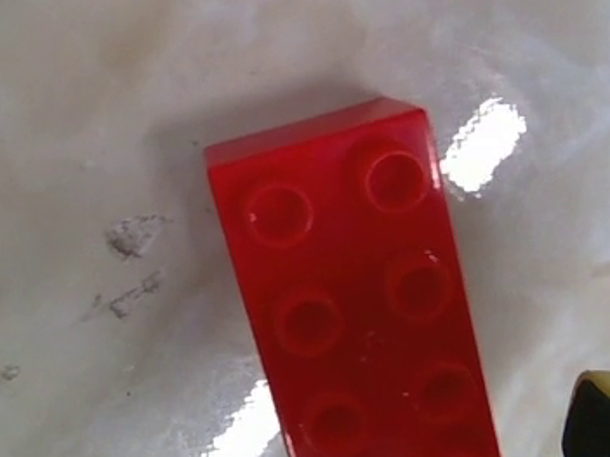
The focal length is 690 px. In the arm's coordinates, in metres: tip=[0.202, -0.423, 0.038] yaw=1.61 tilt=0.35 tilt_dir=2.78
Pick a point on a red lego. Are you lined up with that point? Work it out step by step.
Red lego: pixel (332, 202)
Where the gripper would land: (266, 387)
Offset right in the picture ≈ 0.009 m
Offset up in the picture ≈ 0.027 m
Picture right, in the arm's axes = (cos(yaw), sin(yaw)) = (cos(1.61), sin(1.61)) = (-0.039, 0.999)
Picture up, in the arm's axes = (-sin(yaw), cos(yaw)) = (-0.999, -0.039)
Move = offset right × picture right + offset up × picture up = 0.009 × (-0.039, 0.999) + 0.027 × (-0.999, -0.039) = (-0.027, 0.008) m
Target = tip + move = (0.202, -0.423) + (-0.027, 0.008) = (0.175, -0.415) m
Length of the move = √((-0.027)² + 0.008²) = 0.028 m
Lined up (within 0.02 m)? 0.028 ≥ 0.02, so no
